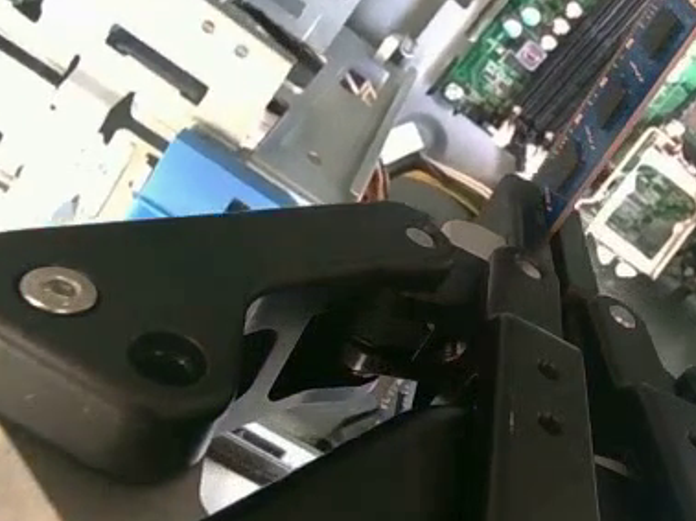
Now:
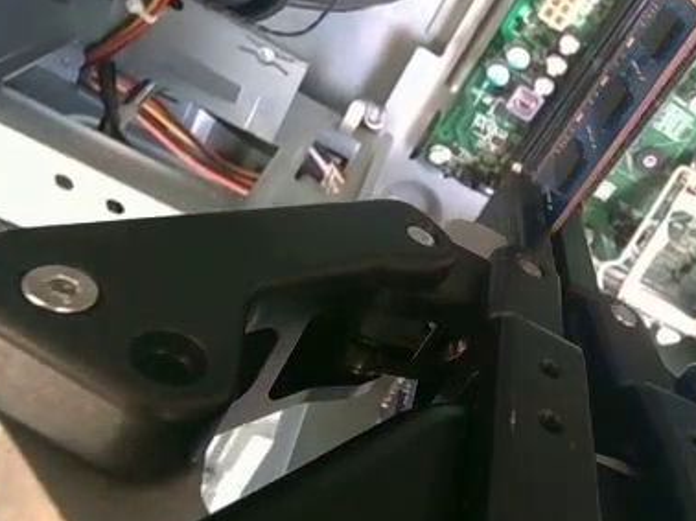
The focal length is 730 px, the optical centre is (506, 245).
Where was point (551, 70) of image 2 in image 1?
[556, 30]
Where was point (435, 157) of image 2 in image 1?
[449, 94]
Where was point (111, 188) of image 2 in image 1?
[242, 35]
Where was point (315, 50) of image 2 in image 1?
out of view
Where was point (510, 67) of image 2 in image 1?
[523, 23]
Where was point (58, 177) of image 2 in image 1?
[204, 22]
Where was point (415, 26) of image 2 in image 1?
out of view
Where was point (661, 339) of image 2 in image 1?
[619, 271]
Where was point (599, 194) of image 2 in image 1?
hidden
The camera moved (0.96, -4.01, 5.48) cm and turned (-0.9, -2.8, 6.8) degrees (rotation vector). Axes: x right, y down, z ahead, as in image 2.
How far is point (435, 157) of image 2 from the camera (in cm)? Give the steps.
Same point in image 1: (449, 94)
Lens distortion: small
With the camera's turn undone = (449, 94) rotated by (0.9, 2.8, -6.8) degrees = (466, 88)
Parallax in y = 88 - 157 = -69 px
Pixels from centre = 88 - 245 = -157 px
Depth = (focal length * move down - pixels from centre * move ahead) / parallax = (730 * (-4.01) - (-157) * 5.48) / (-69) = (-2927.3 - (-860.36)) / (-69) = -2066.94 / (-69) = 30.0 cm
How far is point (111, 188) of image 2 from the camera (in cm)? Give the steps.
Same point in image 1: (242, 35)
Lens distortion: small
With the camera's turn undone = (242, 35) rotated by (0.9, 2.8, -6.8) degrees = (257, 57)
Parallax in x = 257 - 111 = 146 px
Pixels from centre = 257 - 506 = -249 px
Depth = (focal length * move right - pixels from centre * move ahead) / parallax = (730 * 0.96 - (-249) * 5.48) / 146 = (700.8 - (-1364.52)) / 146 = 2065.32 / 146 = 14.1 cm
